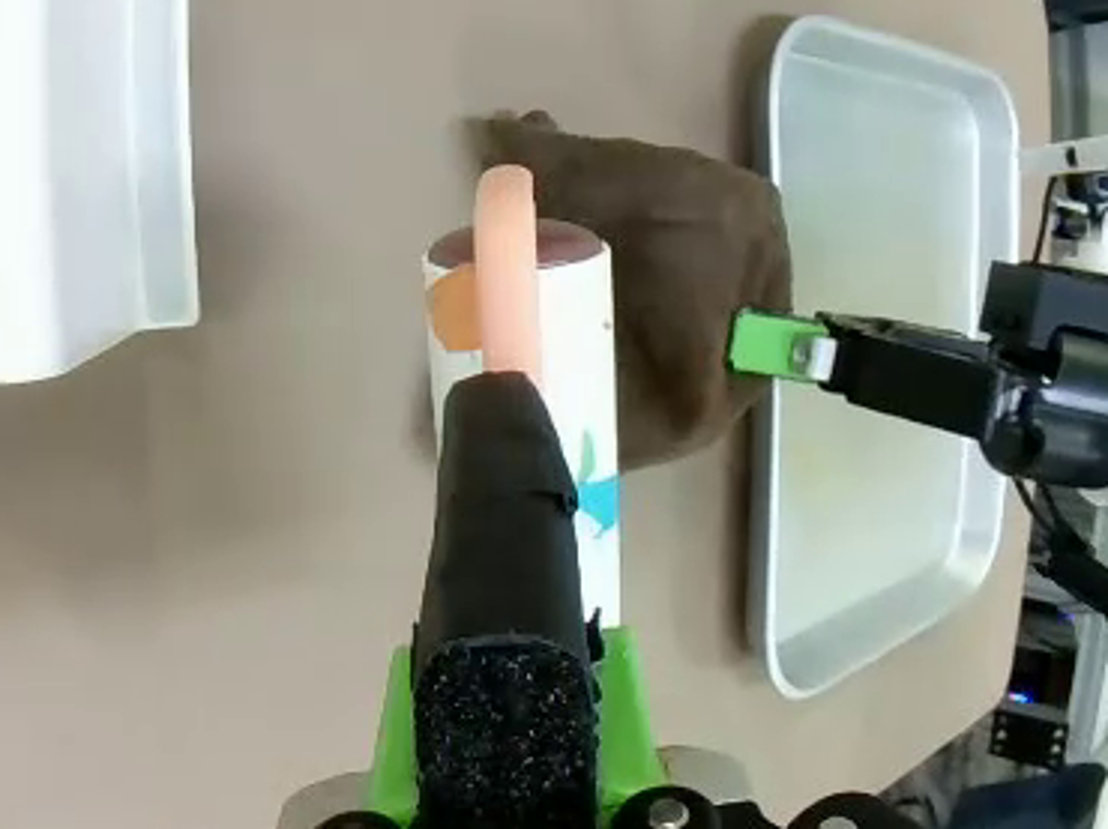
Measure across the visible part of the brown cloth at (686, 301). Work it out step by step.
True size ≈ 12.5 cm
Edges: (612, 138), (739, 416)
Size in pixels = √((739 − 612)² + (416 − 138)²) = 306 px
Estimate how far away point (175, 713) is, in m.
0.357
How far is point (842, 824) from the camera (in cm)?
10.4
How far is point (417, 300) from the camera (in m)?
0.402
